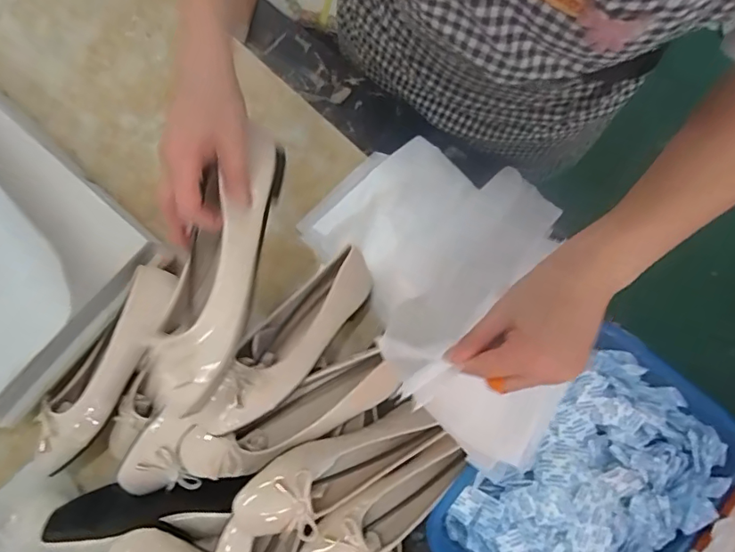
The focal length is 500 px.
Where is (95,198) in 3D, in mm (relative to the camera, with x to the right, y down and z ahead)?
(-312, -89, 572)

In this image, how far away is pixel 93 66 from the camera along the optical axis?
68.9 centimetres

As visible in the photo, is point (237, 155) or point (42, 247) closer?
point (237, 155)

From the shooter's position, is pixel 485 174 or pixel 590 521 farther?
pixel 485 174

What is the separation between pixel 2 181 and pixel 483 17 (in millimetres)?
498

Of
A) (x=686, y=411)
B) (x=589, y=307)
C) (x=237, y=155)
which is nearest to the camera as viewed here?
(x=589, y=307)

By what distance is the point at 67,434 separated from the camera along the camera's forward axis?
1.809 feet

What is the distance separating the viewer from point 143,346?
0.579 meters

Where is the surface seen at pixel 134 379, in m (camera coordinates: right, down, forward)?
(-0.275, 0.122, 0.587)

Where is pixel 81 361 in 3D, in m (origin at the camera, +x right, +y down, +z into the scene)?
(-0.339, 0.101, 0.591)

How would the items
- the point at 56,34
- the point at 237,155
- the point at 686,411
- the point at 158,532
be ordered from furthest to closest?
the point at 56,34, the point at 686,411, the point at 158,532, the point at 237,155

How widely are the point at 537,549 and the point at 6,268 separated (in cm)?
75.0

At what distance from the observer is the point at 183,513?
0.557 m

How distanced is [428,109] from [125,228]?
1.303ft

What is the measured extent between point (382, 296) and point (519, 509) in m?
0.287

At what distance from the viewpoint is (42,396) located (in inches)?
22.68

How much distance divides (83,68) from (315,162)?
0.352 meters

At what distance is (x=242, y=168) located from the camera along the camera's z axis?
0.400 metres

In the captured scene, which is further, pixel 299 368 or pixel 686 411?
pixel 686 411

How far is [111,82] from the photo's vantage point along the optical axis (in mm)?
687

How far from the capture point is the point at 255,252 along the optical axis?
1.405 feet

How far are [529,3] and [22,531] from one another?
27.94 inches

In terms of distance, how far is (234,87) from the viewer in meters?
0.382
